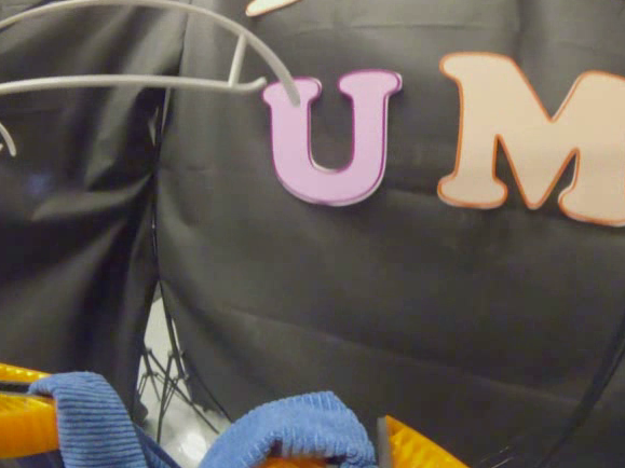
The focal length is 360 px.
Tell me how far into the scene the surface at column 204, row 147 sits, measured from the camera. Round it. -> 0.79 m.
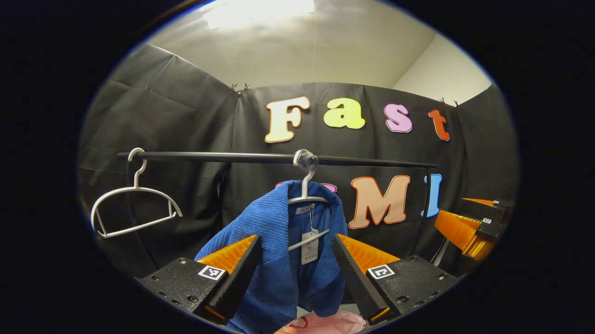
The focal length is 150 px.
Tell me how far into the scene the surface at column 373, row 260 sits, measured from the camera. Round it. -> 0.08 m.
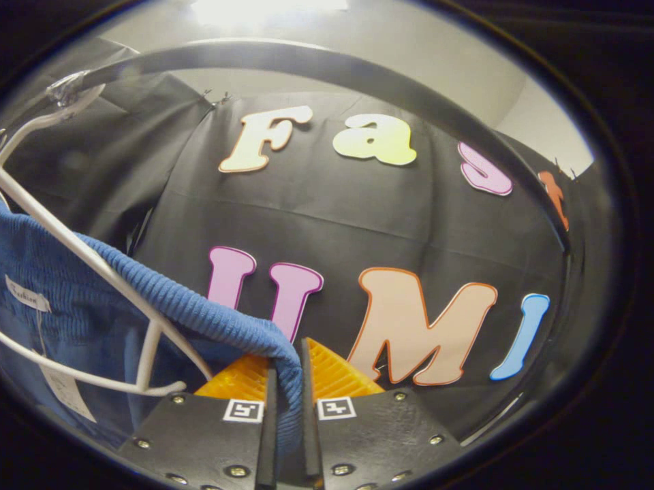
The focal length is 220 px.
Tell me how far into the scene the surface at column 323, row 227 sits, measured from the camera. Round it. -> 0.49 m.
